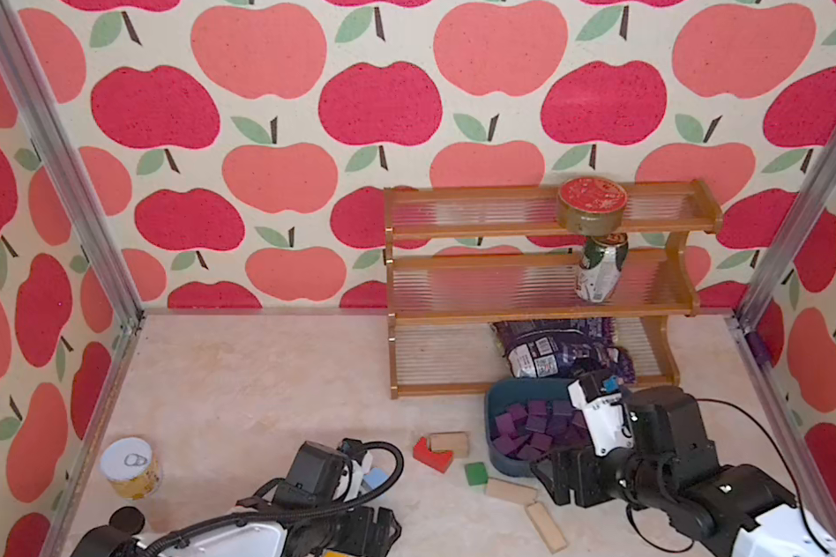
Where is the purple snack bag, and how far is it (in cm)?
(533, 347), 108.5 cm
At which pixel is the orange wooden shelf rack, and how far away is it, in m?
(486, 283), 1.218 m
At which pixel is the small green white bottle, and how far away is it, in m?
(600, 260), 0.959 m
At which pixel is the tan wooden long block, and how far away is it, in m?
(555, 541), 0.935 m
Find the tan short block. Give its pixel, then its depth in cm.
(459, 442), 102.8 cm
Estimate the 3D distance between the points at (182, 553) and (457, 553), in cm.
50.3
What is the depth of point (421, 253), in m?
1.182
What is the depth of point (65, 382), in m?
1.045
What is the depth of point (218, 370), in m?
1.151
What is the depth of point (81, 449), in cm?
110.0
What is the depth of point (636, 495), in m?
0.683
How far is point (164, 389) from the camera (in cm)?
112.6
